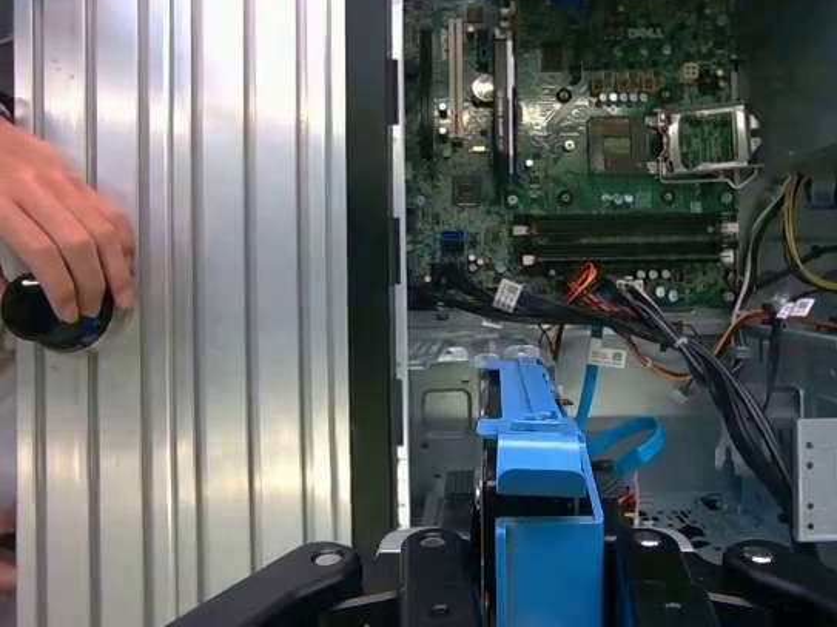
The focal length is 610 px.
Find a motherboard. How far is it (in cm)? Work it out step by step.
Pixel: (546, 165)
Endpoints: (565, 284), (573, 8)
Span in pixels = sqrt((573 - 565)**2 + (284 - 8)**2) = 276 px
True span ~ 20.3 cm
Distance = focal length * true span / span in pixels = 610 * 20.3 / 276 = 44.9 cm
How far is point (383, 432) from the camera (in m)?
0.283
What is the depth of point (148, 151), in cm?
45.8
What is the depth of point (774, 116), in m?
0.403
